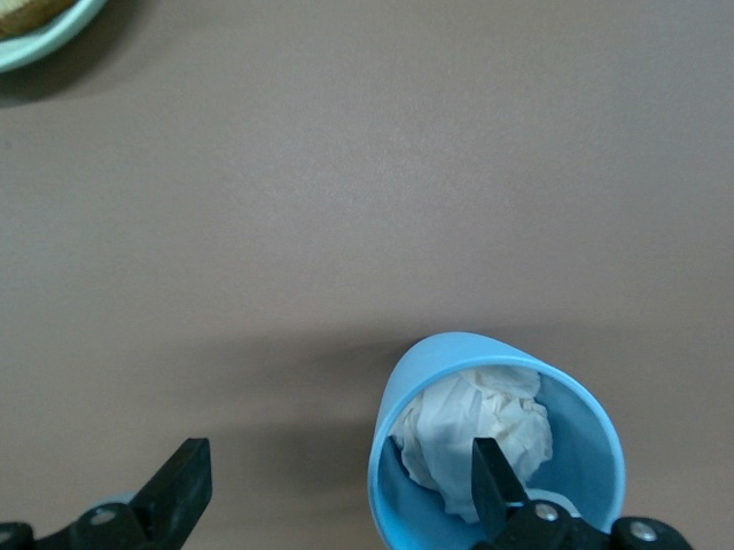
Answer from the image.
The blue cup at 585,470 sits 0.087m from the gripper's fingertips.
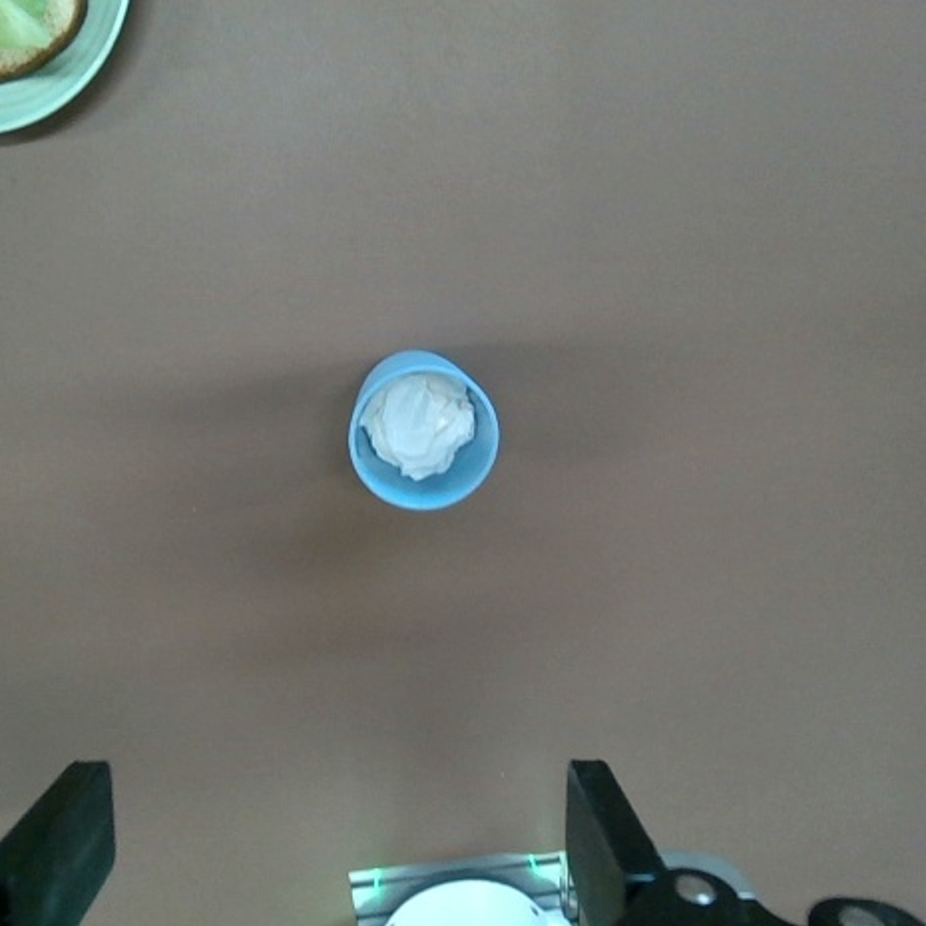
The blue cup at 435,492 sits 0.283m from the gripper's fingertips.
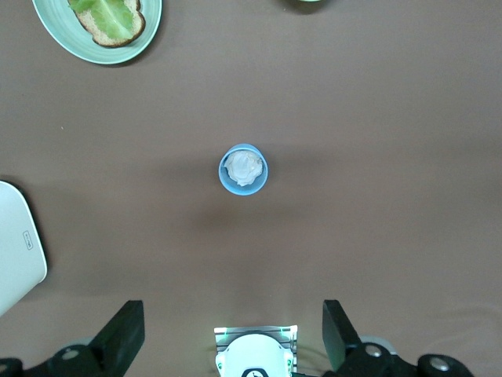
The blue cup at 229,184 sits 0.369m from the gripper's fingertips.
